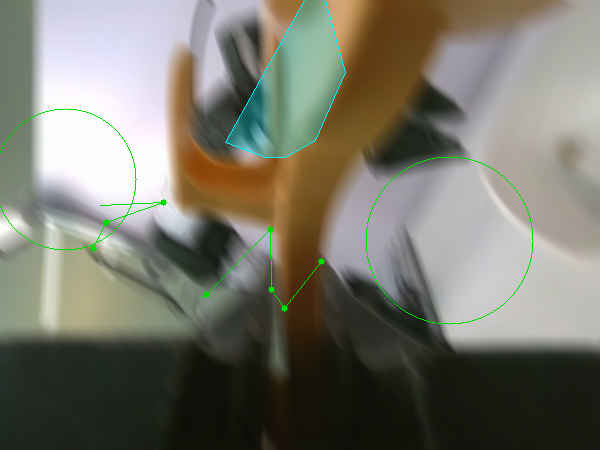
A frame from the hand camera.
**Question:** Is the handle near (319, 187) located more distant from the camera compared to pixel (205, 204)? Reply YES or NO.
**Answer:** NO.

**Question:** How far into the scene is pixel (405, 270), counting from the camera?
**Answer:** About 79.2 centimetres.

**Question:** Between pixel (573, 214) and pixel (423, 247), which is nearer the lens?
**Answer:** Going with pixel (573, 214).

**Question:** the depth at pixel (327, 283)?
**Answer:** Roughly 12.0 centimetres.

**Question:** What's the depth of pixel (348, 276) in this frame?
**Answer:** Approximately 62.8 centimetres.

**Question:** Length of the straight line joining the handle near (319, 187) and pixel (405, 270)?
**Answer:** I get 75.5 centimetres.

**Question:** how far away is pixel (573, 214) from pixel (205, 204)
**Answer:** Around 38.8 centimetres, point to point.

